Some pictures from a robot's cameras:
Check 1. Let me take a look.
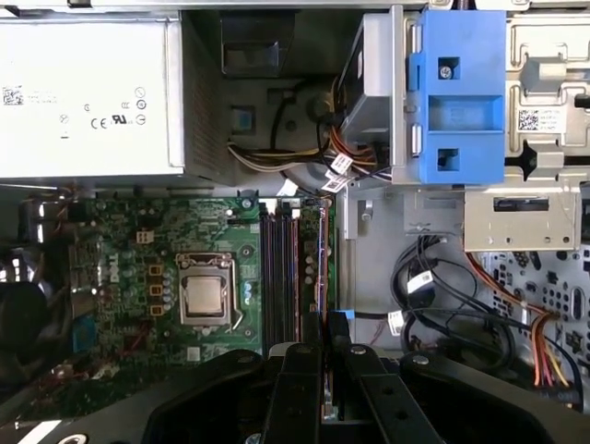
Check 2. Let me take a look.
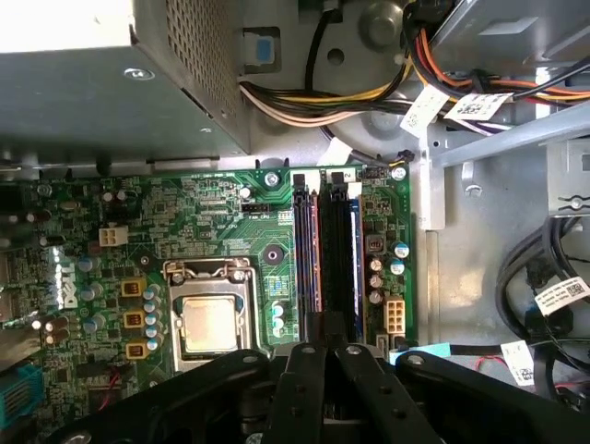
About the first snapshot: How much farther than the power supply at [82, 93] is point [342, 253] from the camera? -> 16.1 cm
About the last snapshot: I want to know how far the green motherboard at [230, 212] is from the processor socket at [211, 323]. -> 6.5 cm
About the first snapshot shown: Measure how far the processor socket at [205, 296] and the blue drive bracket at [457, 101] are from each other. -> 25.3 cm
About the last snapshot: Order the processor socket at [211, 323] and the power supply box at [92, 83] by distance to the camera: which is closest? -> The power supply box
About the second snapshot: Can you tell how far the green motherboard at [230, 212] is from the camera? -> 21.0 cm
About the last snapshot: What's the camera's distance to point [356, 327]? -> 19.6 cm
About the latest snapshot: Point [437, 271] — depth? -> 22.7 cm
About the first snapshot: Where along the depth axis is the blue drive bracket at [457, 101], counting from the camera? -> 17.9 cm
